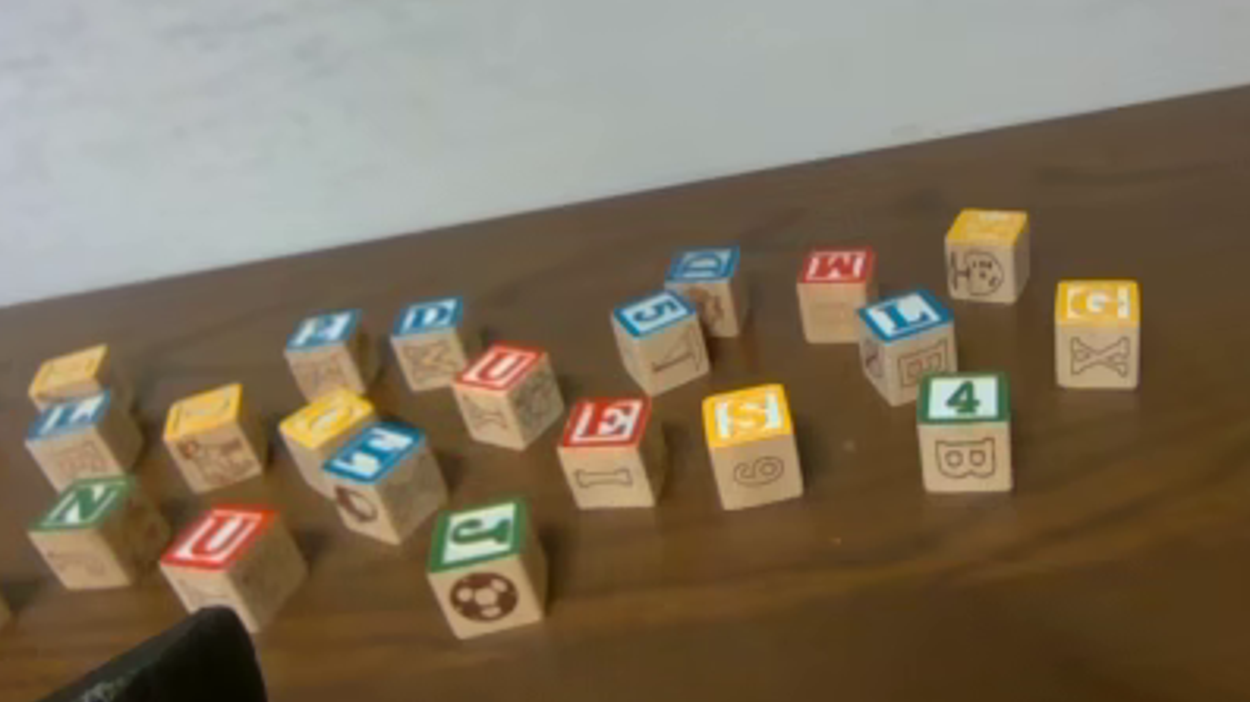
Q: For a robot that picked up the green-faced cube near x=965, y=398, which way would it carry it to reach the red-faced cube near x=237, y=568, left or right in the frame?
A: left
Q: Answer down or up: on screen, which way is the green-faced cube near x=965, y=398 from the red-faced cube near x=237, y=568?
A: up
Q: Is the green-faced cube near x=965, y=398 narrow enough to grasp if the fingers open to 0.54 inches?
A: no
